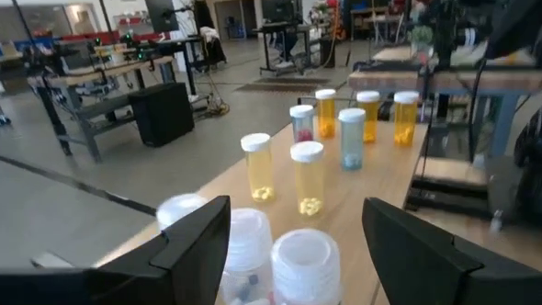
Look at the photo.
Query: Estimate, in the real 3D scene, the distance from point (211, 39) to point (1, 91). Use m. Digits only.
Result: 3.08
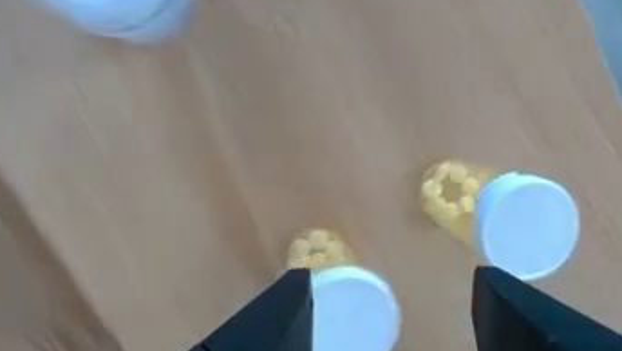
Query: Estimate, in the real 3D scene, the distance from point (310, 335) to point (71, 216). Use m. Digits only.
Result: 0.12
